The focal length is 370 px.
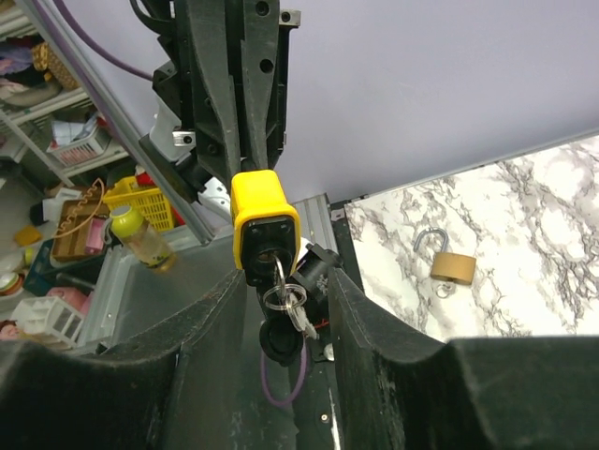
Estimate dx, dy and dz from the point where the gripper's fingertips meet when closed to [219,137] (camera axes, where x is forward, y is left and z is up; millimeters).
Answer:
(67, 43, 72)

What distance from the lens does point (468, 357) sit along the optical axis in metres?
0.03

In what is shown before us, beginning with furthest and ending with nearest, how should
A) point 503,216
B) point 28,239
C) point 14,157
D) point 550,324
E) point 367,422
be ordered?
1. point 28,239
2. point 14,157
3. point 503,216
4. point 550,324
5. point 367,422

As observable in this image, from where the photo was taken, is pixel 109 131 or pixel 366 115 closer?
pixel 366 115

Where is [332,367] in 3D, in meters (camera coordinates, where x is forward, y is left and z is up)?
(0.585, -0.049, -0.224)

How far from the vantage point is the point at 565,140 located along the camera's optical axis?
0.77 meters

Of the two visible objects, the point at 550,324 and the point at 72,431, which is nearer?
the point at 72,431

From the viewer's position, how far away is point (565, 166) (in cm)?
71.3

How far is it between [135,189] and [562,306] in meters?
2.02

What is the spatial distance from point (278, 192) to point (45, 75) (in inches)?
88.43

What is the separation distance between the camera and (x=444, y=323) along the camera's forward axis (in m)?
0.58

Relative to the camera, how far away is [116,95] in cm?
63.0

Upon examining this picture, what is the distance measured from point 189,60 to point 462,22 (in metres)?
0.58

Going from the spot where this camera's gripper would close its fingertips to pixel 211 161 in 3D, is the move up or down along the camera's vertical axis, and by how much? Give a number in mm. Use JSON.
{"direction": "up", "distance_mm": 62}

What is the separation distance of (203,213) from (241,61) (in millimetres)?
667

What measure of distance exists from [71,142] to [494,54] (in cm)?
217.5

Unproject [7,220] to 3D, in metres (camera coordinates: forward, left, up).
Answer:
(2.267, 1.836, 0.039)

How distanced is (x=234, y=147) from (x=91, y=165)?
233.1 centimetres

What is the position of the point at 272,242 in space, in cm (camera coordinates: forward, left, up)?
(16.1, 1.3, -0.7)

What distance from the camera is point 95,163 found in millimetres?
2157

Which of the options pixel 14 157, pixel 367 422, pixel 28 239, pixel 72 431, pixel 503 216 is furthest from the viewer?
pixel 28 239

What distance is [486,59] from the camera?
0.67 m

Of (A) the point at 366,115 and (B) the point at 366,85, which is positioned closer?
(B) the point at 366,85

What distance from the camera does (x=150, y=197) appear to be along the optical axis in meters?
1.82

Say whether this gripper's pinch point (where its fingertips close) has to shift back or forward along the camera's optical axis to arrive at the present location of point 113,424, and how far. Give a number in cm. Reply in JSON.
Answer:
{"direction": "back", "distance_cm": 9.9}

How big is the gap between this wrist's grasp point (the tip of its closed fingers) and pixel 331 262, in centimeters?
41.5

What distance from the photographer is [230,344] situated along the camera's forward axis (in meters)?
0.11
